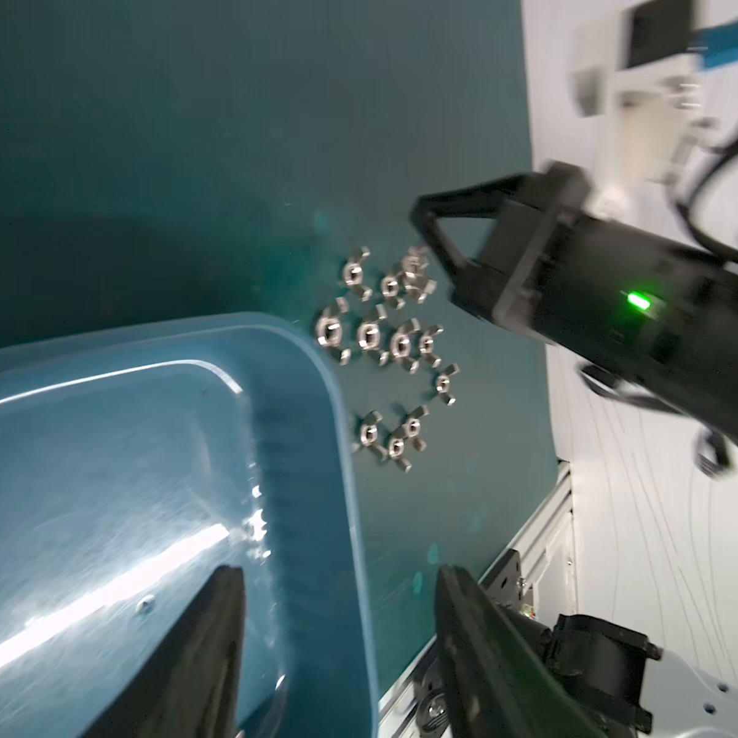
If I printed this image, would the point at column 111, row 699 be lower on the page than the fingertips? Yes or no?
Yes.
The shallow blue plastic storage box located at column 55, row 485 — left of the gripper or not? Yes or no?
yes
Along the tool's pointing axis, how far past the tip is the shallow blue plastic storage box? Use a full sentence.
The gripper's remaining advance to be level with the shallow blue plastic storage box is 0.065 m.
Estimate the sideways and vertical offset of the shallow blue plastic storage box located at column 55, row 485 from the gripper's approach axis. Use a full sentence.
Move the gripper 0.117 m to the left and 0.029 m down.
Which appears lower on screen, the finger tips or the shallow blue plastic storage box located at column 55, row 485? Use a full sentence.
In the camera image, the finger tips appear lower than the shallow blue plastic storage box located at column 55, row 485.
